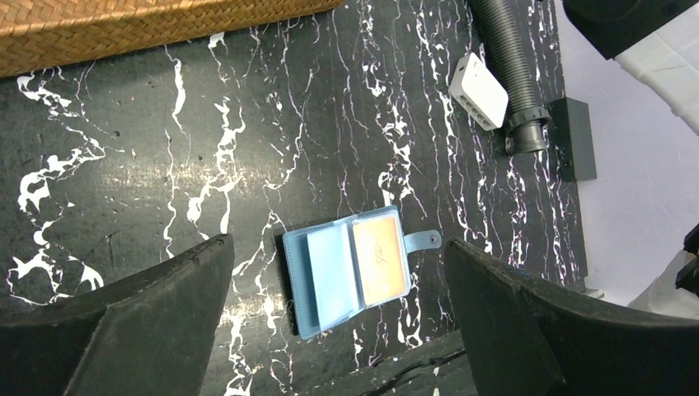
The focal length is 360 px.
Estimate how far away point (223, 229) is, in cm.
31.5
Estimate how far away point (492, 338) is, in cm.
10.3
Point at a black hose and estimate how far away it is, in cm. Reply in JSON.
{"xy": [511, 66], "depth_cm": 55.6}
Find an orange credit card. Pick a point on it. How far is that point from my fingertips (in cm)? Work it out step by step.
Where the fingertips would meet: at (337, 244), depth ≈ 14.9 cm
Orange credit card: at (381, 261), depth ≈ 38.8 cm
Ahead = object depth - fingertip depth = 38.8 - 14.9 = 23.9 cm
Right of the fingertips ≈ 4.4 cm
Down from the fingertips ≈ 4.8 cm
Distance = √(ahead² + right² + down²) = √(23.9² + 4.4² + 4.8²) = 24.8 cm
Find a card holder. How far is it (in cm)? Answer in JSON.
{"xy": [351, 268], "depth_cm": 37.1}
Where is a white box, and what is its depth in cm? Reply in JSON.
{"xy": [479, 90], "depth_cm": 52.1}
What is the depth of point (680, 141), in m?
0.629
